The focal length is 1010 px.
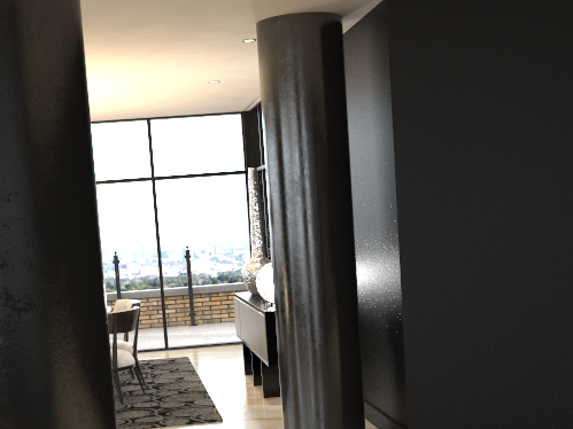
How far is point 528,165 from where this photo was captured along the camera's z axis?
606cm

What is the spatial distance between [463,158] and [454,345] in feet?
3.66

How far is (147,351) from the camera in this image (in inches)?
470

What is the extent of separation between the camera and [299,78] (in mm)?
6481

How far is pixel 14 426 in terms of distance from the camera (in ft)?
9.15

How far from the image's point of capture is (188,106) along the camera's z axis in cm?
1108

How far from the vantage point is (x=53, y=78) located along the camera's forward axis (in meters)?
2.96

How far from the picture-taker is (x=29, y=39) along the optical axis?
9.51 ft

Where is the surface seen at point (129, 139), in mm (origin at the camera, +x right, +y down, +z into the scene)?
(-1838, -869, 11930)

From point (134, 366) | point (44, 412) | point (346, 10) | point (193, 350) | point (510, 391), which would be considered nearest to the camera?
point (44, 412)

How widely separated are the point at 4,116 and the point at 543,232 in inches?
156

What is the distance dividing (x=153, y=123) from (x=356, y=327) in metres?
5.98

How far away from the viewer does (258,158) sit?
38.9 ft

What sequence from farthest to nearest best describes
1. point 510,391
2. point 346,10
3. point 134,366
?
point 134,366, point 346,10, point 510,391

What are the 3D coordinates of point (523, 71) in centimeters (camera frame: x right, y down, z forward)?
(135, -80, 606)

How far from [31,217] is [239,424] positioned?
4714 millimetres

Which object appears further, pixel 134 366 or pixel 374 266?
pixel 134 366

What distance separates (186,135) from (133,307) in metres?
3.80

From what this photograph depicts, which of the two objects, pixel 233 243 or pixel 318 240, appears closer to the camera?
pixel 318 240

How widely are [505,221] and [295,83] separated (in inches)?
61.1

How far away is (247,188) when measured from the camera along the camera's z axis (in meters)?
12.1

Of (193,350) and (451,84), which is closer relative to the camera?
(451,84)

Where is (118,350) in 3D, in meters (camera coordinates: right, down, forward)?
(-1.47, 1.19, 8.74)
